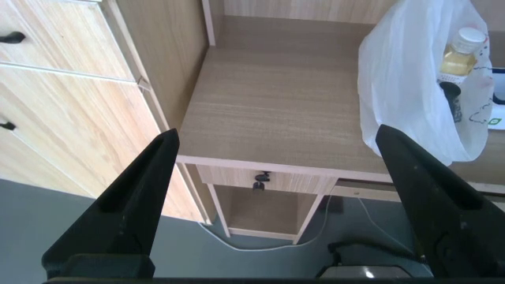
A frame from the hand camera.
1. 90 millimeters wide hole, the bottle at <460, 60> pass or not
yes
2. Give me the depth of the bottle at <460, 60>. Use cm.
39.5 centimeters
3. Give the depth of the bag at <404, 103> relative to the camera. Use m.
0.386 meters
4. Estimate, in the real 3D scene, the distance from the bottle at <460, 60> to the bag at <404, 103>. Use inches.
4.5 inches
